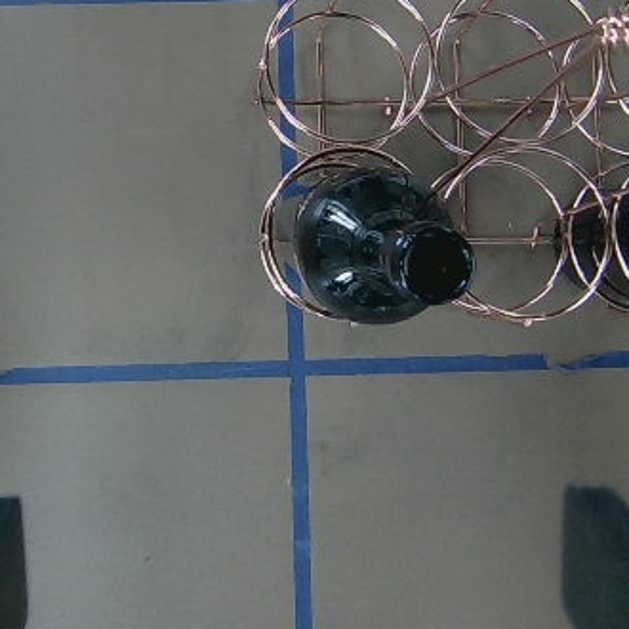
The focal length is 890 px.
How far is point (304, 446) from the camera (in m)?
0.538
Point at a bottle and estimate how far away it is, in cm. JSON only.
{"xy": [351, 222], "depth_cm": 38.1}
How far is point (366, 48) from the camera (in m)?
0.566
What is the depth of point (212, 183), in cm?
55.6
